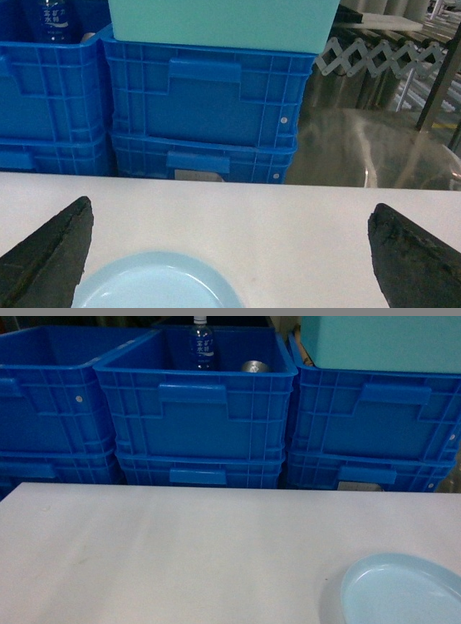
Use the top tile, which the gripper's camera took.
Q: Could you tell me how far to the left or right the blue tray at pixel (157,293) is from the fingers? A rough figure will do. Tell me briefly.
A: From here, 58 millimeters to the left.
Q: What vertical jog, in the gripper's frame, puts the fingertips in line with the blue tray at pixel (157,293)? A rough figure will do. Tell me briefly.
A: Looks like 253 millimeters down.
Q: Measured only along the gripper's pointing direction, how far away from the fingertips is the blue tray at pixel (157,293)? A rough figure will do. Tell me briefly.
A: Around 144 millimeters forward.
